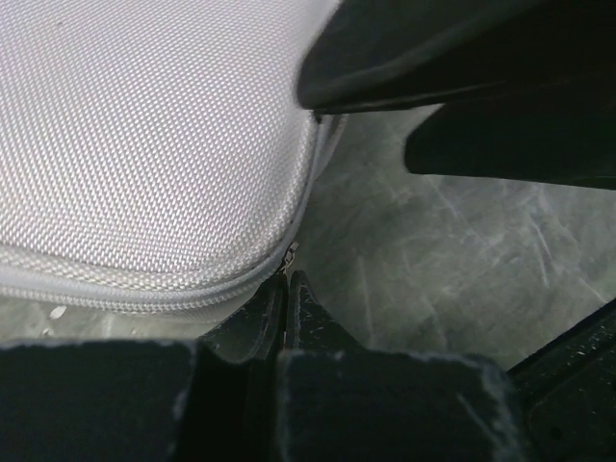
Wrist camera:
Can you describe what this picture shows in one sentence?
A close-up of a light grey woven-fabric item with rounded, piped edges, surrounded by dark gripper parts above a mottled grey-green surface.
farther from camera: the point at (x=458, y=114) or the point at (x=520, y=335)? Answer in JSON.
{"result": "point at (x=520, y=335)"}
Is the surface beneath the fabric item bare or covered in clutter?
Mostly bare
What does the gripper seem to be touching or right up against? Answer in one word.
Fabric
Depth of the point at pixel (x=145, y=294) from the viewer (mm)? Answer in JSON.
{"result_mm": 101}
